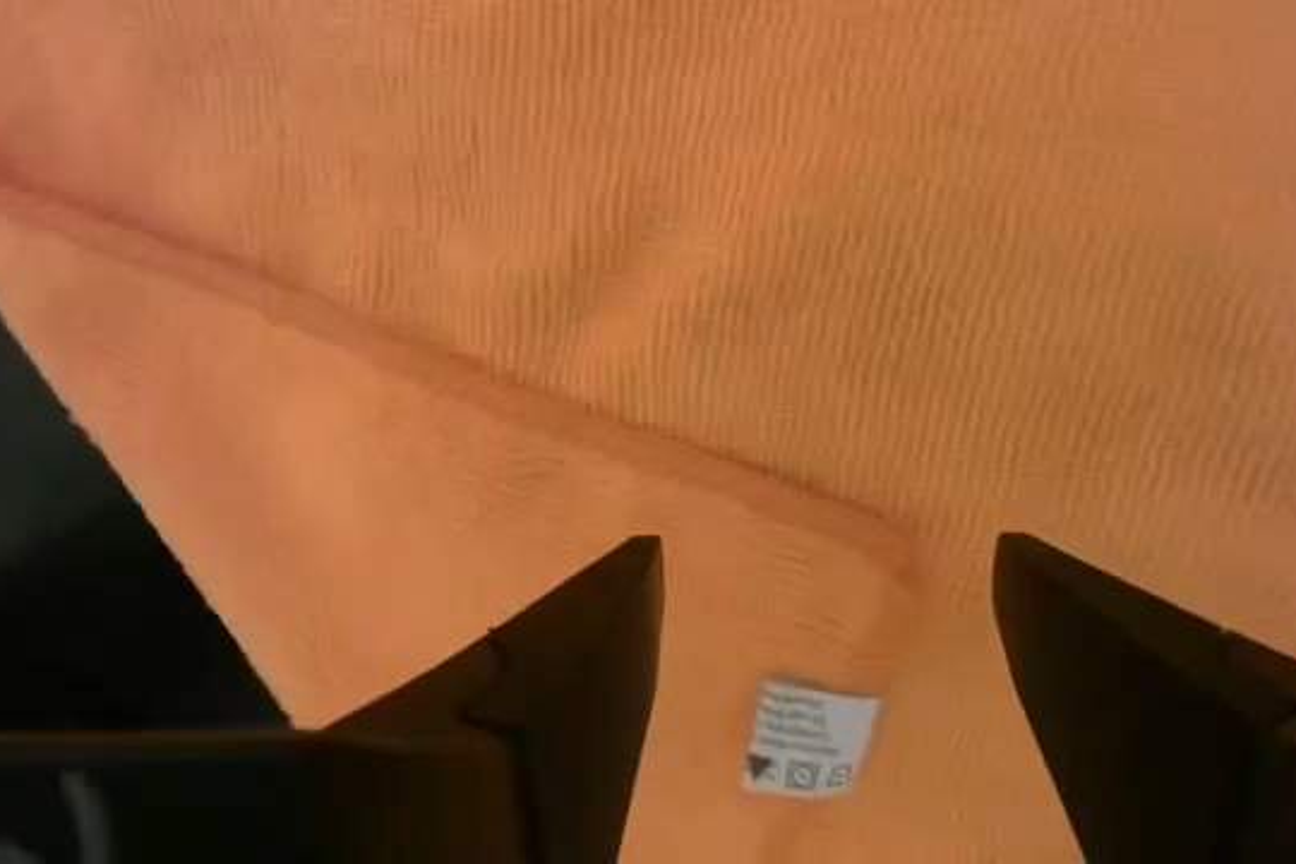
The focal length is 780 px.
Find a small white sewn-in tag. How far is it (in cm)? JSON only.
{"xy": [812, 733], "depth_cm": 13.9}
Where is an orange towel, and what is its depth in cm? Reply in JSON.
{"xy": [829, 286], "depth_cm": 11.9}
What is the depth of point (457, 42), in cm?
12.0
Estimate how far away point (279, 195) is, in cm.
13.3
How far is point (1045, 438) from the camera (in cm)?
11.9
